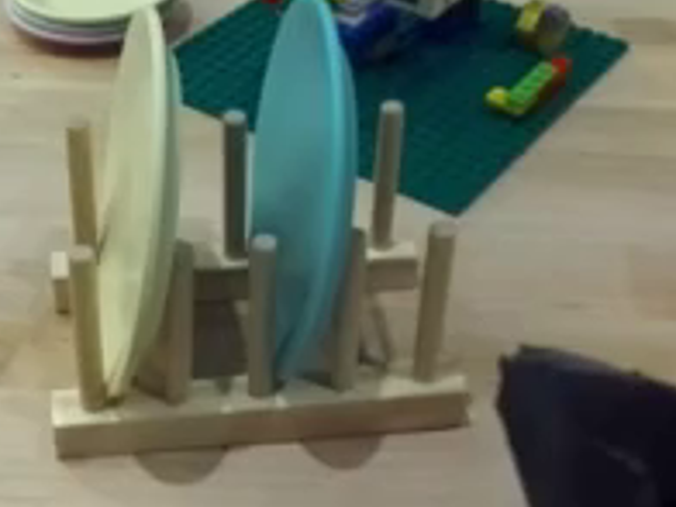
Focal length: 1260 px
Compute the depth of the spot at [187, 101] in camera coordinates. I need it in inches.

It's about 21.0 inches away.

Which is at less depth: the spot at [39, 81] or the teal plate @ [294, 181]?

The teal plate @ [294, 181] is nearer.

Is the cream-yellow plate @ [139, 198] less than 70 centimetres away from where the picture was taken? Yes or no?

yes

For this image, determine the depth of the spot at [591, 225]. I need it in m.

I'd estimate 0.482 metres.

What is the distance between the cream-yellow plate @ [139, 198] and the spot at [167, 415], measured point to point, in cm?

It comes to 6.9 centimetres.

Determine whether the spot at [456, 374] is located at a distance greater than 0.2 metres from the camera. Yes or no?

yes

